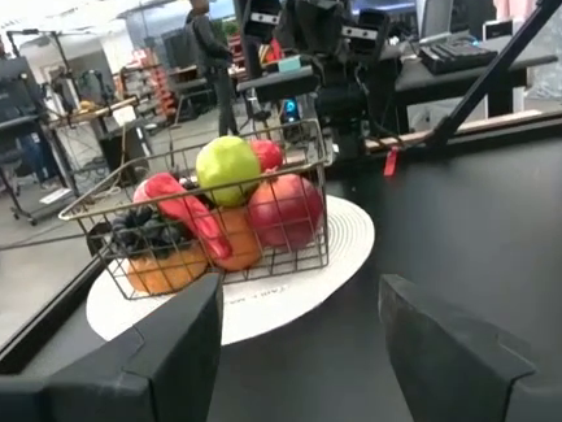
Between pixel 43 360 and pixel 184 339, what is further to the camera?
pixel 43 360

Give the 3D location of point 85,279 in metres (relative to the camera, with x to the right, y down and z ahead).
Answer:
(-0.222, 0.078, 0.464)

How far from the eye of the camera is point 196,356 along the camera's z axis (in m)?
0.076

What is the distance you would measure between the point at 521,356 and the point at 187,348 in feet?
0.174

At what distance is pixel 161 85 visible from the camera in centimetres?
448.3

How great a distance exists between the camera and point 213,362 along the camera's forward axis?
0.298 ft

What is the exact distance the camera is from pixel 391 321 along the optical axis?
97 millimetres

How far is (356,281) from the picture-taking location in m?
0.353

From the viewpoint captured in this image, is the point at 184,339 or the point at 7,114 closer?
the point at 184,339

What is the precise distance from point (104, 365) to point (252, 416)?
22.8 centimetres

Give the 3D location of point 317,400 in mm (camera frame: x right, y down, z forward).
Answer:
(22, 117, 259)

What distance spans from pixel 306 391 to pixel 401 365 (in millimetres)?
192

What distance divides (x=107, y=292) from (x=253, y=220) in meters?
0.178

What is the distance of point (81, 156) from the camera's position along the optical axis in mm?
4067

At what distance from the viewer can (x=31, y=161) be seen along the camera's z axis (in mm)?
3959

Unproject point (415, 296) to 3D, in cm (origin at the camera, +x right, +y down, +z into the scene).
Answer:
(2.9, 1.8, 9.0)

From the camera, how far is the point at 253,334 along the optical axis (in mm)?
327

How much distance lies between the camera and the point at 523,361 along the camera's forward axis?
63mm

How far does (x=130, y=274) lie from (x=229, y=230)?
113mm

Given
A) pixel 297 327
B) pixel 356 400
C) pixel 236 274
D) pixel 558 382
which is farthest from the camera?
pixel 236 274

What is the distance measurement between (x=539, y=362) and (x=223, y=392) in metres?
0.253

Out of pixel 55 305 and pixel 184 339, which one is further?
pixel 55 305

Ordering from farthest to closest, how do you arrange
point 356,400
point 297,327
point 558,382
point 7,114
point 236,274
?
point 7,114 > point 236,274 > point 297,327 > point 356,400 > point 558,382
